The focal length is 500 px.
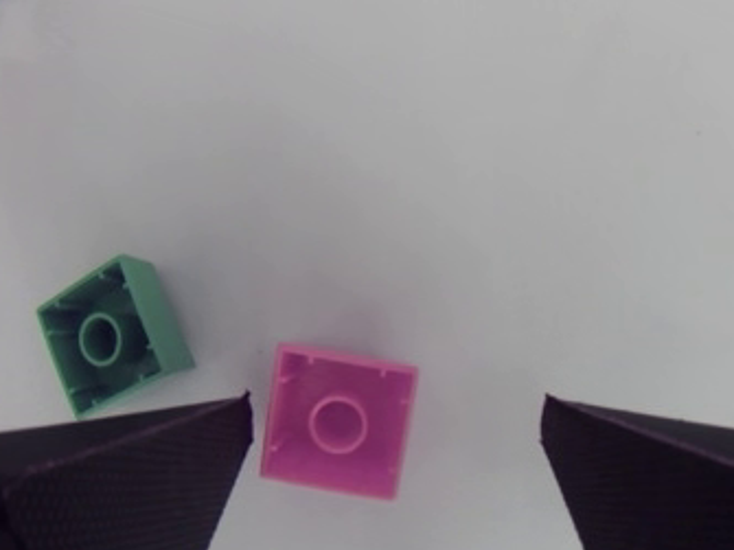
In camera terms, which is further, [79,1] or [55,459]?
[79,1]

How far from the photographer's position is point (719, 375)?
0.123 meters

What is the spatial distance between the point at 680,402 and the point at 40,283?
7.83 inches

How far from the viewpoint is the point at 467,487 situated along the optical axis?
123mm

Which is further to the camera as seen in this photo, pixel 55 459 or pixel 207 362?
pixel 207 362

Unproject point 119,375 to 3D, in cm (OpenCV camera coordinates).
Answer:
(-6.6, 2.6, 12.0)

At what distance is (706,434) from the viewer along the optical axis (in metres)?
0.057

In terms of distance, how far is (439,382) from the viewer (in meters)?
0.126

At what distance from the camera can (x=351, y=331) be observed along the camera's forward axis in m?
0.129

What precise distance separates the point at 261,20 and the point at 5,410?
152 mm

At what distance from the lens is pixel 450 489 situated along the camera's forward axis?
123mm

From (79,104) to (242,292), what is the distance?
3.46 inches

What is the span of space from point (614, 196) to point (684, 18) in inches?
3.26

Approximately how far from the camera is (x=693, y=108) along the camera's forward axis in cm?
13.2

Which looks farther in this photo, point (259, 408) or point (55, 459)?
point (259, 408)

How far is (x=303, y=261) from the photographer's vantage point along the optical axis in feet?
0.429

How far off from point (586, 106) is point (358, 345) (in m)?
0.096

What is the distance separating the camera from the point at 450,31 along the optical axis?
0.137 m

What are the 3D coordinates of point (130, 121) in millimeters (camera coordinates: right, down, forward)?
(-74, -47, 137)

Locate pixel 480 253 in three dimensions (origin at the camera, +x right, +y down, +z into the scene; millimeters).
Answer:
(30, -6, 129)

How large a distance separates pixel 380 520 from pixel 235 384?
0.053 meters
